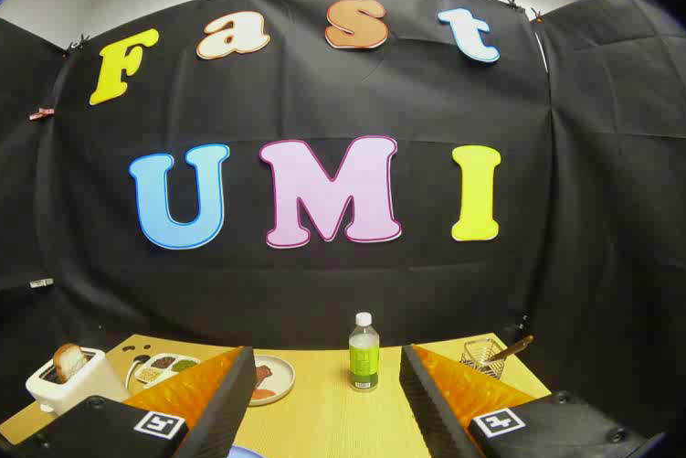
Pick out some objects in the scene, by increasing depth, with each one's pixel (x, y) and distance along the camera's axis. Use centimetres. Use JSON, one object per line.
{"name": "green labeled bottle", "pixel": [364, 341], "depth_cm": 54.1}
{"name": "wire basket", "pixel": [475, 352], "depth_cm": 58.6}
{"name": "divided condiment tray", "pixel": [159, 367], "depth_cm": 61.4}
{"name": "white round plate", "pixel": [281, 380], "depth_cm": 61.5}
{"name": "colorful letter cutout", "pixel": [123, 56], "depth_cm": 67.9}
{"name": "colorful letter cutout", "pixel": [239, 32], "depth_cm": 69.1}
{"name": "colorful letter cutout", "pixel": [466, 28], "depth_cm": 69.5}
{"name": "colorful letter cutout", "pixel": [149, 173], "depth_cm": 75.4}
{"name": "colorful letter cutout", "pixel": [363, 176], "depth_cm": 76.7}
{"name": "colorful letter cutout", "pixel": [477, 164], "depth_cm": 76.8}

